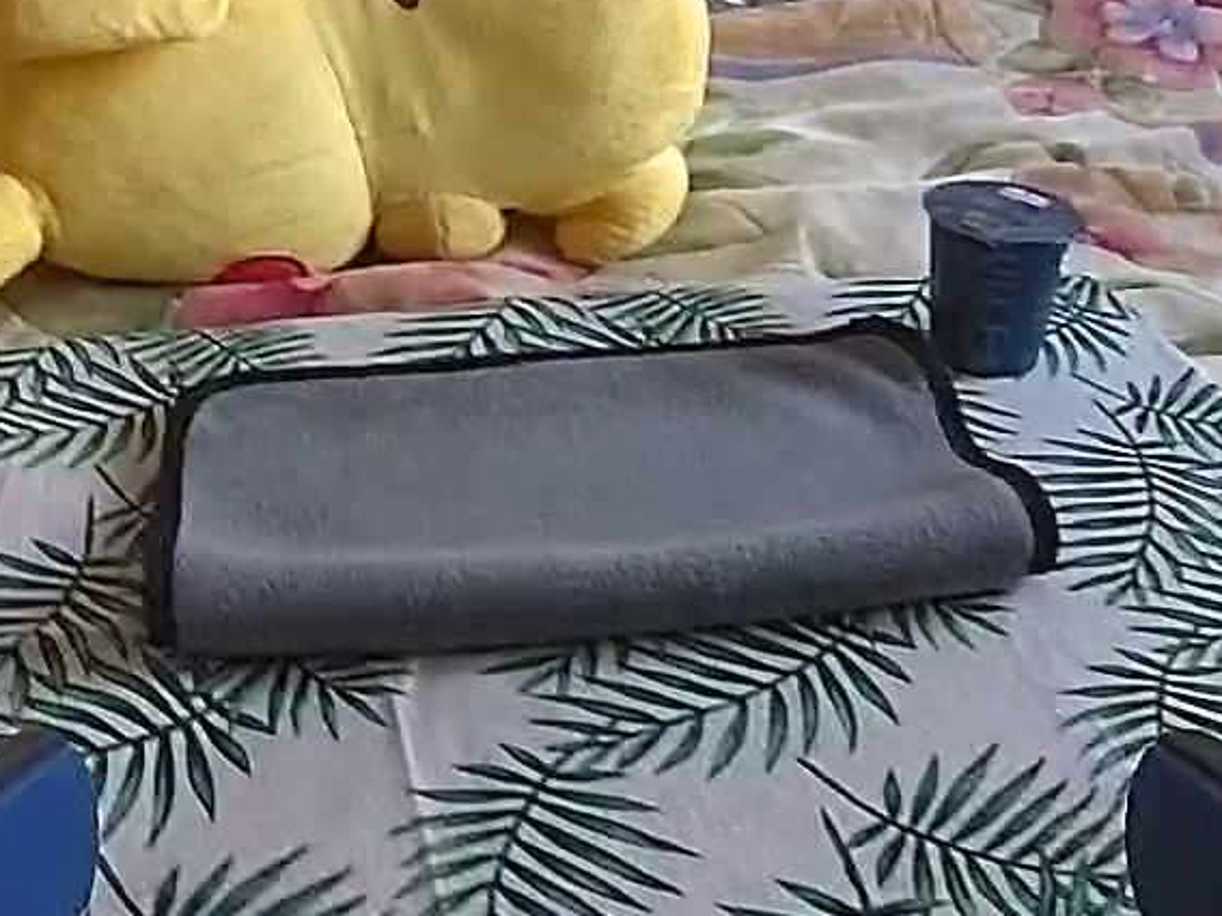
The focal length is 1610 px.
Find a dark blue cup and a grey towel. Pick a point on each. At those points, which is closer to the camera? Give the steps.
Dark blue cup: at (998, 272), depth ≈ 63.6 cm
Grey towel: at (585, 501), depth ≈ 53.8 cm
Compare the depths: 53.8 < 63.6
Closer to the camera: grey towel
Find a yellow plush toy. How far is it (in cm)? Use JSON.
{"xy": [350, 70], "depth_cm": 75.2}
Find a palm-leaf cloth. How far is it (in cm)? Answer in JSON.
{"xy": [608, 886], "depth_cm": 39.7}
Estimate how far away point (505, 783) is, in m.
0.431
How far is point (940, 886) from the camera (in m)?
0.400
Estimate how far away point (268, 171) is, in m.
0.733
